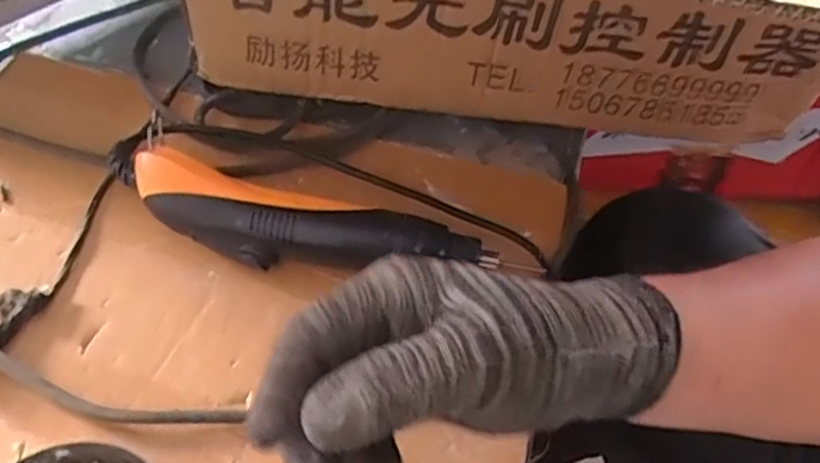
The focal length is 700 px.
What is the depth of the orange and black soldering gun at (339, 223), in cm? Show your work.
Endpoints: (133, 163), (500, 266)
True span ≈ 23.4 cm
Span in pixels = √((500 - 133)² + (266 - 163)²) = 381 px
Distance from the camera = focal length × true span / span in pixels = 700 × 23.4 / 381 = 43.0 cm
